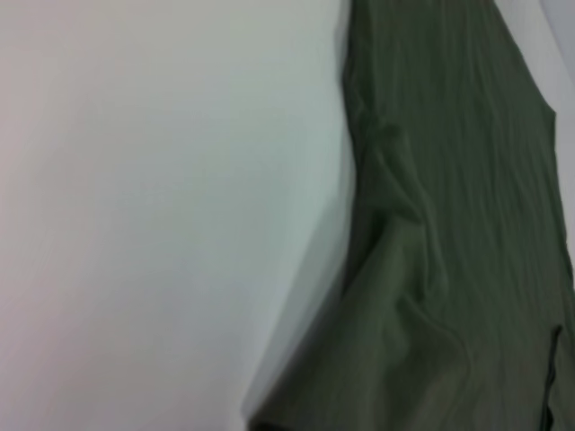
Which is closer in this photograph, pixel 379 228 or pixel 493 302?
pixel 379 228

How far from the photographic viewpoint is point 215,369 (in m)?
0.186

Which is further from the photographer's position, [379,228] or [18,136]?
[379,228]

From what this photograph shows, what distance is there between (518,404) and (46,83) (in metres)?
0.414

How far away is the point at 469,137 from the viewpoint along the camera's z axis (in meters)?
0.481

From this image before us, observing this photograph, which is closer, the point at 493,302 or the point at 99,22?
the point at 99,22

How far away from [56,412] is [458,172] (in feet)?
1.208

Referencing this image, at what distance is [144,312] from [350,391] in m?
0.105

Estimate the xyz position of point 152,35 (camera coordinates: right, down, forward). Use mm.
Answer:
(-47, -66, 199)

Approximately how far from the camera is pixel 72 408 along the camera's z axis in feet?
0.469

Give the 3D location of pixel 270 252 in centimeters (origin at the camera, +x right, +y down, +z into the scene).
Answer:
(-0.4, 1.4, 22.5)

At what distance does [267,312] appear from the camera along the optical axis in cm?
21.5

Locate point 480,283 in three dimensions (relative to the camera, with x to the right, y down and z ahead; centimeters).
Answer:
(15.0, 4.9, 41.7)

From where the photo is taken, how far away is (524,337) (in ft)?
1.562

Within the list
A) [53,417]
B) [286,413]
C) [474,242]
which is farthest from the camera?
[474,242]

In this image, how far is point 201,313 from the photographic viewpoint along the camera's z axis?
187mm

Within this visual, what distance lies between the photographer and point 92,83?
0.564ft

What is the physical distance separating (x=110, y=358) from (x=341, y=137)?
0.610 feet

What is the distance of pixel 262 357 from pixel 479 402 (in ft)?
0.720

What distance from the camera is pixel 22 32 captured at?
0.156 meters

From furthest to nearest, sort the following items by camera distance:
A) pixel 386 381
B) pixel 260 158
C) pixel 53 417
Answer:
pixel 386 381
pixel 260 158
pixel 53 417

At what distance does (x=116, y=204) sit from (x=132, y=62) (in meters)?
0.053

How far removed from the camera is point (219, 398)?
0.184m
